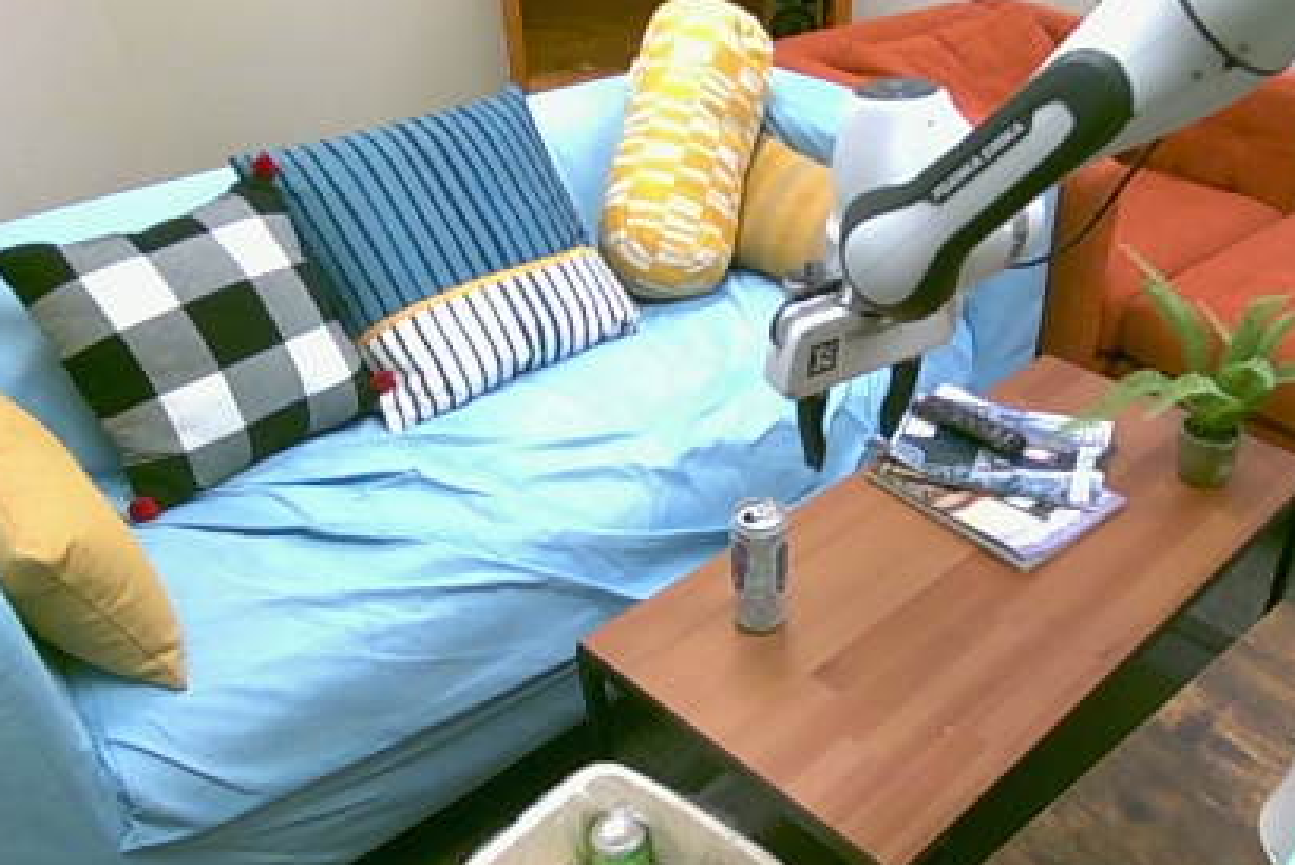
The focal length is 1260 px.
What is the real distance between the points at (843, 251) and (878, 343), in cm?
19.7
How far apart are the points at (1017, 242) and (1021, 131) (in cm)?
15.8
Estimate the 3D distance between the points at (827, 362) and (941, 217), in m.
0.24
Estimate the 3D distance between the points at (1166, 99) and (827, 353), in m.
0.38
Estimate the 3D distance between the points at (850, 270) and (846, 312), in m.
0.14
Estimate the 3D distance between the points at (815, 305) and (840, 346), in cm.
4.6
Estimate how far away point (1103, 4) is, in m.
0.79
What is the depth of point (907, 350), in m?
1.13
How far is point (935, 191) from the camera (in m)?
0.85
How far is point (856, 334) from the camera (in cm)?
107.9
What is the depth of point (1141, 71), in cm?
77.1
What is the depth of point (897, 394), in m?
1.17
